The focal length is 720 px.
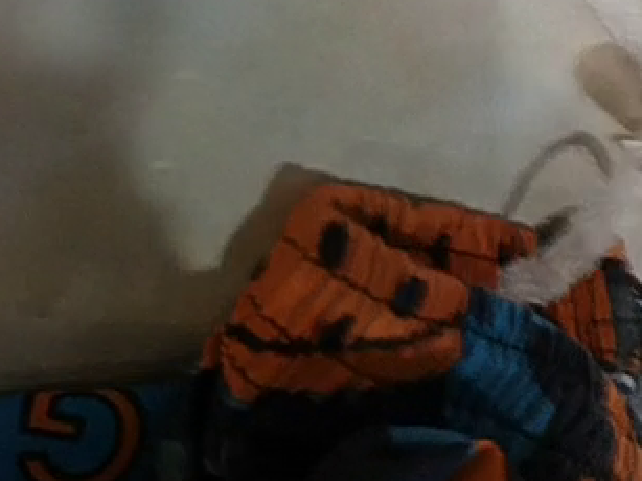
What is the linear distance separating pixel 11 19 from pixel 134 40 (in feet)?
0.05

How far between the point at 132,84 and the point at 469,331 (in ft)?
0.17

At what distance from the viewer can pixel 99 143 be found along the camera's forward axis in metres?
0.08

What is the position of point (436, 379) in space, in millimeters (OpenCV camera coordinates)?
(15, 18, 92)

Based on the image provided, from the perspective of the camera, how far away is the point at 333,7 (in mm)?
85

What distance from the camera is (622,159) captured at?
128mm

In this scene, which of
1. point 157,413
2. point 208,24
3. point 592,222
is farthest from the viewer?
point 592,222

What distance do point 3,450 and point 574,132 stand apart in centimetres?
10.3

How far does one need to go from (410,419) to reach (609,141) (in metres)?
0.07

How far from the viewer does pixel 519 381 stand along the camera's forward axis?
9.3cm

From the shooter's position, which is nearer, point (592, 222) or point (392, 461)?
point (392, 461)

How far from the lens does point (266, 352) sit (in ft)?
0.31

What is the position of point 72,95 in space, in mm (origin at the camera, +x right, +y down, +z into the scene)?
(-29, -17, 78)

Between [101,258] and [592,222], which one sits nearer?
[101,258]

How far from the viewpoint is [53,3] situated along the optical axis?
7.1cm

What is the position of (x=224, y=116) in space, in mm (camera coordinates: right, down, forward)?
(-12, -16, 88)

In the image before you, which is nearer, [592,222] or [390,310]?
[390,310]

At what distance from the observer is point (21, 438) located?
91 mm

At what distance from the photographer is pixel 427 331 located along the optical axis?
93mm

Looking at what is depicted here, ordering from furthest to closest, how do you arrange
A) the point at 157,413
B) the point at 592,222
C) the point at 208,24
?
the point at 592,222 → the point at 157,413 → the point at 208,24

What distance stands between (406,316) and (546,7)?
0.05 m

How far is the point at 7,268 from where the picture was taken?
0.288 ft
